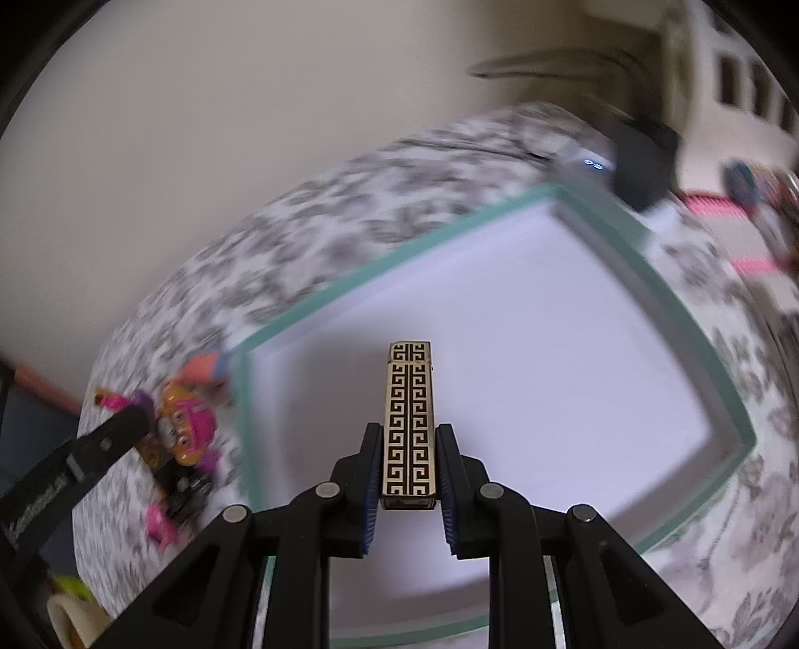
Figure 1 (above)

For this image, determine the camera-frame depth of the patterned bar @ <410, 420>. 0.12 metres
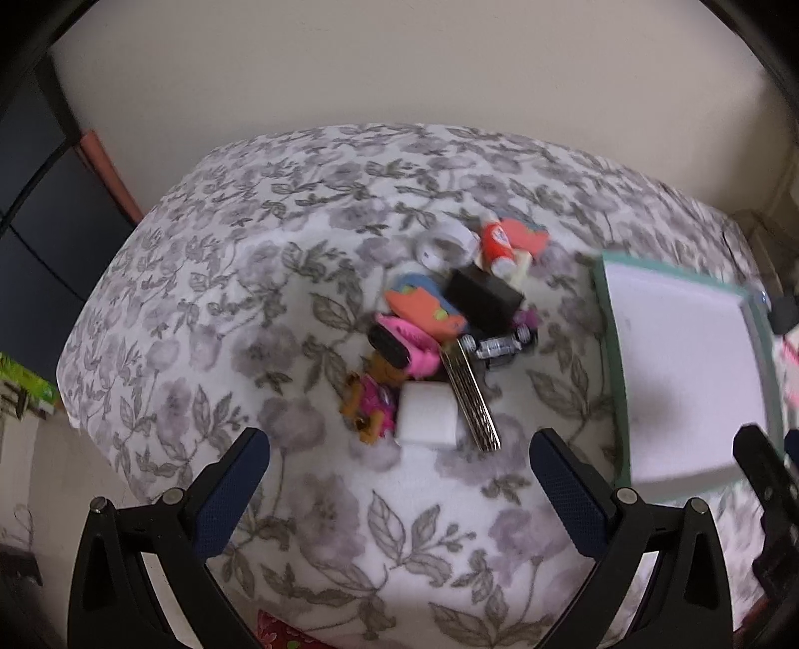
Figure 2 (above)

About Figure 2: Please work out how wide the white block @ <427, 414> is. 0.04 metres
